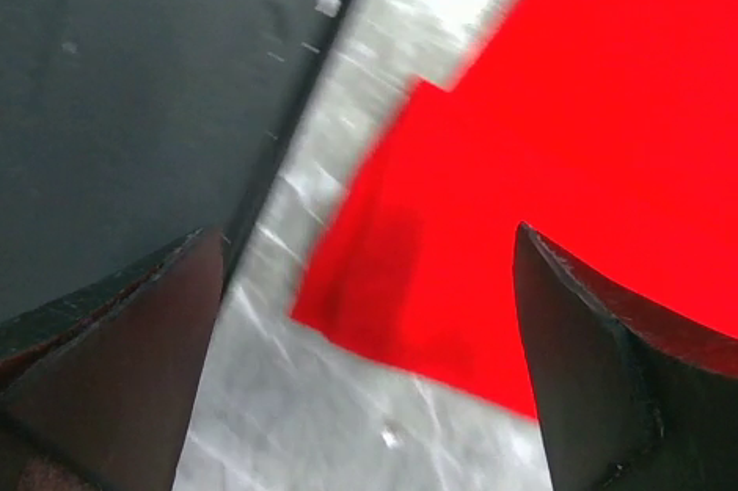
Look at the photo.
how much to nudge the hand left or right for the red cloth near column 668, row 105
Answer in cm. right by 9.7 cm
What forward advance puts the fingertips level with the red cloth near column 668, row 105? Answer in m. around 0.064 m
